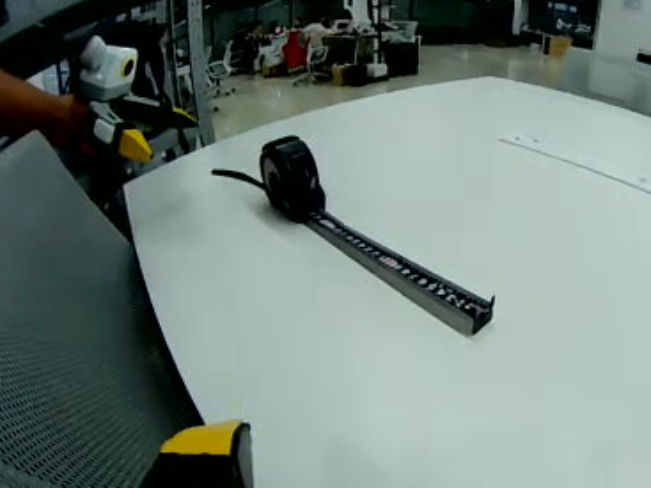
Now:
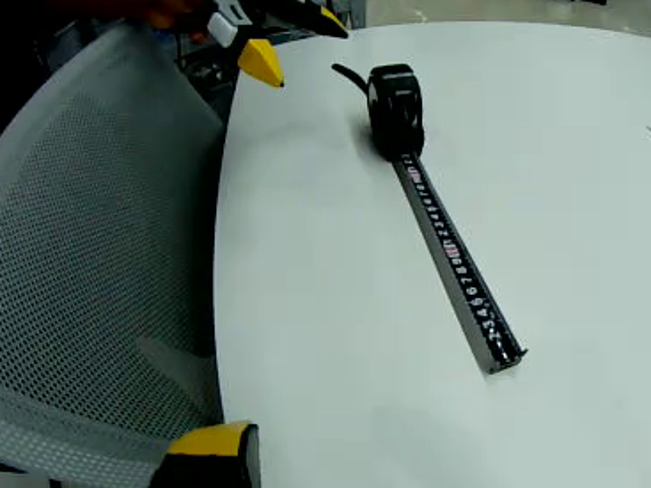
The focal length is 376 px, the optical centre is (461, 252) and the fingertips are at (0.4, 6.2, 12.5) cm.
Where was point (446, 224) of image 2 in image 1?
[374, 247]
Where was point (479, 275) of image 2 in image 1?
[423, 269]
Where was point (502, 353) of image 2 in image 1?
[476, 311]
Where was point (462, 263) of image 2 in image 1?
[403, 267]
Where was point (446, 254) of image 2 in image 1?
[386, 266]
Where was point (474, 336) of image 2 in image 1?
[442, 311]
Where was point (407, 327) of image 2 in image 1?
[379, 329]
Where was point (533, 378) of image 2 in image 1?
[506, 325]
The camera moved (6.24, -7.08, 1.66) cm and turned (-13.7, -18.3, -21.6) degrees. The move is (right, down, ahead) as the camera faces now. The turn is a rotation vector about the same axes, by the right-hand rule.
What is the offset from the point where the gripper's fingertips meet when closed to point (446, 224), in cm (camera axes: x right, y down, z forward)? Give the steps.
In image 1: (374, 247)
Lens distortion: small
With the camera's turn undone = (374, 247) rotated by (13.7, 18.3, 21.6) degrees = (518, 147)
Parallax in y = 147 − 224 = -77 px
Pixels from centre = 147 − 252 = -105 px
Depth = (focal length × move down − pixels from centre × move ahead) / parallax = (376 × (-7.08) − (-105) × 1.66) / (-77) = (-2662.08 − (-174.3)) / (-77) = -2487.78 / (-77) = 32.3 cm
Right of the camera = (x − centre x) × depth / focal length = (446 − 461) × 32.3 / 376 = -1.3 cm
Down from the camera = (y − centre y) × depth / focal length = (224 − 252) × 32.3 / 376 = -2.4 cm
Offset = (right, down, depth) − fingertips = (-1.3, -2.4, 32.3) − (0.4, 6.2, 12.5) = (-1.7, -8.6, 19.8) cm
If I closed now, would that point be between the fingertips? no
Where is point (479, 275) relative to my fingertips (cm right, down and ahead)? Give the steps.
In image 1: (423, 269)
Lens distortion: small
With the camera's turn undone = (423, 269) rotated by (13.7, 18.3, 21.6) degrees = (556, 186)
Parallax in y = 186 − 275 = -89 px
Pixels from centre = 186 − 252 = -66 px
Depth = (focal length × move down − pixels from centre × move ahead) / parallax = (376 × (-7.08) − (-66) × 1.66) / (-89) = (-2662.08 − (-109.56)) / (-89) = -2552.52 / (-89) = 28.7 cm
Right of the camera = (x − centre x) × depth / focal length = (479 − 461) × 28.7 / 376 = 1.4 cm
Down from the camera = (y − centre y) × depth / focal length = (275 − 252) × 28.7 / 376 = 1.8 cm
Offset = (right, down, depth) − fingertips = (1.4, 1.8, 28.7) − (0.4, 6.2, 12.5) = (1.0, -4.4, 16.2) cm
If I closed now, would that point be between the fingertips? no
